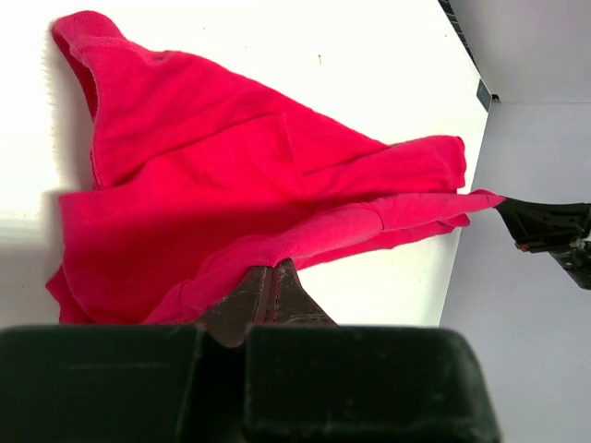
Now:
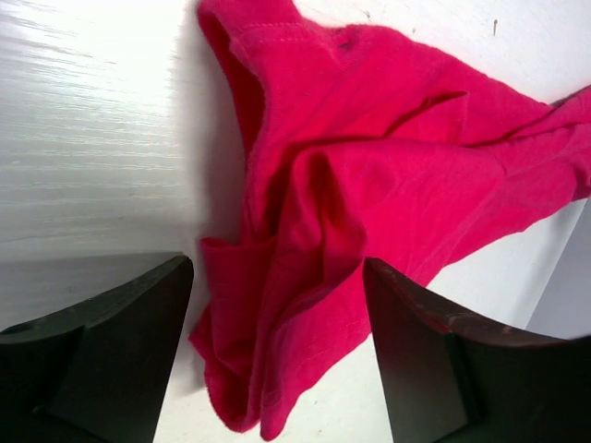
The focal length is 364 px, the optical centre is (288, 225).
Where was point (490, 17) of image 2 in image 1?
[313, 52]
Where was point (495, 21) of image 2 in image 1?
[319, 56]
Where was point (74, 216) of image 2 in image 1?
out of view
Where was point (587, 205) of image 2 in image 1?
[463, 236]
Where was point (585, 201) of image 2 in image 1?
[460, 231]
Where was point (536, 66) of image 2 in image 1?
[368, 99]
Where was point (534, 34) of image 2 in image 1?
[358, 74]
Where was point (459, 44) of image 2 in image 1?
[289, 66]
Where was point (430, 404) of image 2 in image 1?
on the gripper
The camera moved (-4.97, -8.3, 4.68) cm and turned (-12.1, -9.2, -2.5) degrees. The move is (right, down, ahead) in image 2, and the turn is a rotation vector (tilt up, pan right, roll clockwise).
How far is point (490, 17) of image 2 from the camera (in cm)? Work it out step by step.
In image 1: (313, 52)
Lens distortion: small
Corrected for the turn = (313, 52) rotated by (12.1, 9.2, 2.5) degrees = (392, -59)
Shift in x = 392 − 490 = -98 px
Pixels from centre = 392 − 288 = 104 px
Depth = (focal length × move right − pixels from centre × move ahead) / shift = (364 × (-4.97) − 104 × 4.68) / (-98) = (-1809.08 − 486.72) / (-98) = -2295.8 / (-98) = 23.4 cm
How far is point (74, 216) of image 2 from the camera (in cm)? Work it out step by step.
In image 1: out of view, so can't triangulate
Depth ≈ 11.7 cm
